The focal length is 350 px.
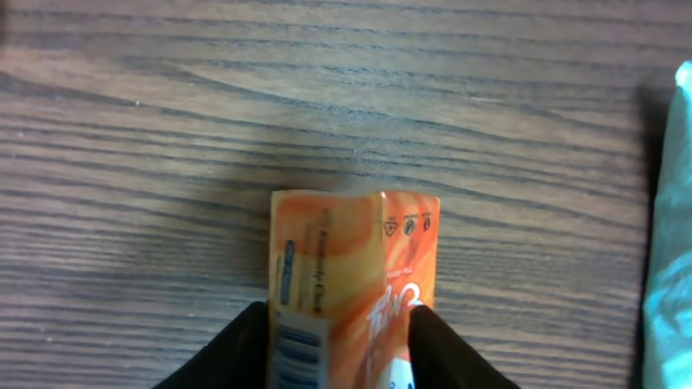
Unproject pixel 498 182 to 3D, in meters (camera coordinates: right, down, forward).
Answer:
(0.059, -0.004, 0.132)

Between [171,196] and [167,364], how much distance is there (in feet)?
0.196

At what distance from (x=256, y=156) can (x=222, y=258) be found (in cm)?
3.8

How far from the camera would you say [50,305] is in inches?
4.65

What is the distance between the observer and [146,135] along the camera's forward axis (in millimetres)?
119

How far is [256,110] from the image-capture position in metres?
0.122

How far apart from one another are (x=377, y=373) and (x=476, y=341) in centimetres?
7.1

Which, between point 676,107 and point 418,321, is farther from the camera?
point 676,107

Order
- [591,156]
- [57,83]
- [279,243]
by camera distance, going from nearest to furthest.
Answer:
[279,243]
[57,83]
[591,156]

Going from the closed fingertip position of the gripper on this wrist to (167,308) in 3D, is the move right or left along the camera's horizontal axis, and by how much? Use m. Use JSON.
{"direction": "left", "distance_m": 0.061}

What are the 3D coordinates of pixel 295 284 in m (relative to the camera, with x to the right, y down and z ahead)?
(-0.010, 0.020, 0.078)

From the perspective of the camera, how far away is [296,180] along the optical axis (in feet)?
0.409

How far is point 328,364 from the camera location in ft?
0.243

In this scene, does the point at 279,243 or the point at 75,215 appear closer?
the point at 279,243

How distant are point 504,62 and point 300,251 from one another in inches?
4.23

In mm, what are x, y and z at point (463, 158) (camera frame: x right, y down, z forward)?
(45, -13, 131)

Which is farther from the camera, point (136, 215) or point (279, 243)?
point (136, 215)

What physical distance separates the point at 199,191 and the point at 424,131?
8.3 centimetres

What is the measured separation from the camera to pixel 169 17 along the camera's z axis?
0.118m

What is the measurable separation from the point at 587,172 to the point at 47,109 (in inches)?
7.72

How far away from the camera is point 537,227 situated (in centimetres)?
13.5

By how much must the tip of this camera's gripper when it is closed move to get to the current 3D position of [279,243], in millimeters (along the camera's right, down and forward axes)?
(-15, -23, -13)

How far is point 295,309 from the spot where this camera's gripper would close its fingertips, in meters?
0.022

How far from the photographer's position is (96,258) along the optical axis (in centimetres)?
11.9

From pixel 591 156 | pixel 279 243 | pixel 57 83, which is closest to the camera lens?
pixel 279 243

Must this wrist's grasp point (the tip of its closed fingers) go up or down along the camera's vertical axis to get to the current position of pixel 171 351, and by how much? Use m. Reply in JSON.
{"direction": "down", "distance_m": 0.021}

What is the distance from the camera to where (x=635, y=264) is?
0.458ft
